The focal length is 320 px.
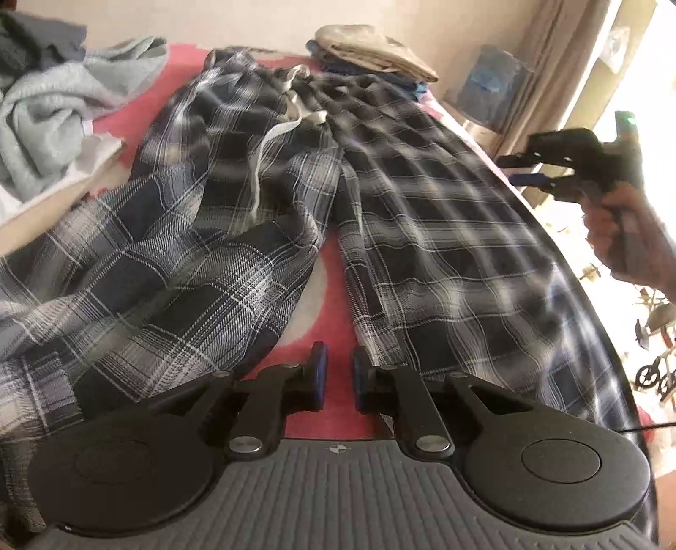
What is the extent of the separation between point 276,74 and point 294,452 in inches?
17.75

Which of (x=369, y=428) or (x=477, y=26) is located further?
(x=477, y=26)

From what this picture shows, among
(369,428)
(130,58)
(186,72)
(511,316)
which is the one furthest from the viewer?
(186,72)

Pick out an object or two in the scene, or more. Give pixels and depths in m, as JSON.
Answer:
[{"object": "pale drawstring", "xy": [286, 127], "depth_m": 0.263}, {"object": "plaid pants", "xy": [295, 203], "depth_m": 0.196}]

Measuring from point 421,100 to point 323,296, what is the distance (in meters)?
0.55

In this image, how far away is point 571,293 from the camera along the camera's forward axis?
0.831ft

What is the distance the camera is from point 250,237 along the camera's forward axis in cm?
16.9

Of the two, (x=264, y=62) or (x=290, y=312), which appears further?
(x=264, y=62)

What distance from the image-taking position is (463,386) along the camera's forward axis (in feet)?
0.28

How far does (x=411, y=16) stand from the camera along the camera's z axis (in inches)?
39.77

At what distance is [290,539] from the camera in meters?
0.04

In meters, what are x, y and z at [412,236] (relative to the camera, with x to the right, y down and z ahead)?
(0.052, -0.034, 0.222)

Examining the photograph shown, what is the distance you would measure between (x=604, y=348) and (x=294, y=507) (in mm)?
317

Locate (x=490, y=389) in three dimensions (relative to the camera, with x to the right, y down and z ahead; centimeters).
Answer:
(4.4, 3.0, 8.2)

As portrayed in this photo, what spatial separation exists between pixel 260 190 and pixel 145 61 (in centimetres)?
28.1

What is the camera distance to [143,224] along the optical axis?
0.510 ft

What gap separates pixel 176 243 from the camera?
6.06 inches

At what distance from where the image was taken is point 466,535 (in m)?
0.04
